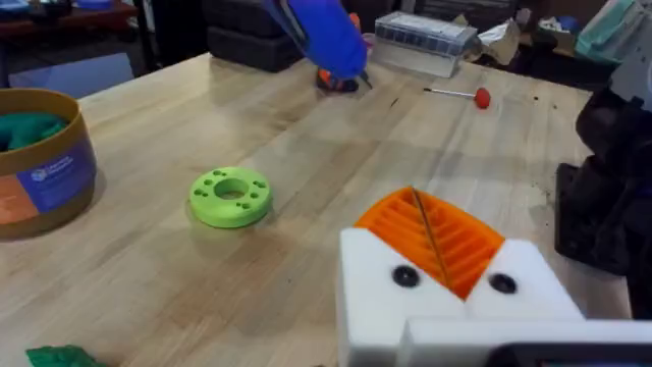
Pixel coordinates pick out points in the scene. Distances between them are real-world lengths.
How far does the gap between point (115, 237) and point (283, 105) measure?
1.159 feet

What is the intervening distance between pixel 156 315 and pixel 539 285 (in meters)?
0.292

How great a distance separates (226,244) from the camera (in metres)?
0.375

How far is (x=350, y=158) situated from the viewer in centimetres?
52.1

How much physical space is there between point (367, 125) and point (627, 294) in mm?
387

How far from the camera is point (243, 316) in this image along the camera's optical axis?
1.027ft

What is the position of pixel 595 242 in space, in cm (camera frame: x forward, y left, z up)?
(39.6, -29.1, -5.9)

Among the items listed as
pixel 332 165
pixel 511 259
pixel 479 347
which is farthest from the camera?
pixel 332 165

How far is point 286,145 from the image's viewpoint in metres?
0.533

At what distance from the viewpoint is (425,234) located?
14.3 centimetres

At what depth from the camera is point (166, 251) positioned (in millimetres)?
362

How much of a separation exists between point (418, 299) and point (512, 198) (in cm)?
43.3

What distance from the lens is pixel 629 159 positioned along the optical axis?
0.351m

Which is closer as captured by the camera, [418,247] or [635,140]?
[418,247]

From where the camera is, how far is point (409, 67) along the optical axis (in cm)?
82.9

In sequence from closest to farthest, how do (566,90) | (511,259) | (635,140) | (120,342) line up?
1. (511,259)
2. (120,342)
3. (635,140)
4. (566,90)

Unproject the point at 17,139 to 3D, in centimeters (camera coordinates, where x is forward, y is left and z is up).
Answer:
(34.5, 28.5, 4.5)

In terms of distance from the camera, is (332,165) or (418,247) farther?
(332,165)

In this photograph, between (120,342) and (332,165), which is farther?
(332,165)

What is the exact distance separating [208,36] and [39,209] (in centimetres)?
52.8

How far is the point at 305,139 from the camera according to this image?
551 mm

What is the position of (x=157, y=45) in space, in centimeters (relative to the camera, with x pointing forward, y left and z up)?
(217.7, 97.3, 83.1)

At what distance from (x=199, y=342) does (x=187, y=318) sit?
0.025 metres
